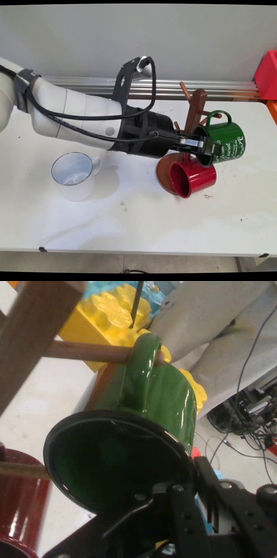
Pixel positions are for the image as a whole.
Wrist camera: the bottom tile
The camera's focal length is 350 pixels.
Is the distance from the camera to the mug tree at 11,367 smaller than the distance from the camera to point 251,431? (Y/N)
Y

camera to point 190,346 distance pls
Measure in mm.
1006 mm

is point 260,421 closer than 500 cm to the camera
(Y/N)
Y

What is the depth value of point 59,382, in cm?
58.5 cm

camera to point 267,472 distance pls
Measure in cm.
207.4 cm

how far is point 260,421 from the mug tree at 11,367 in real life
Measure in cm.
197.7 cm

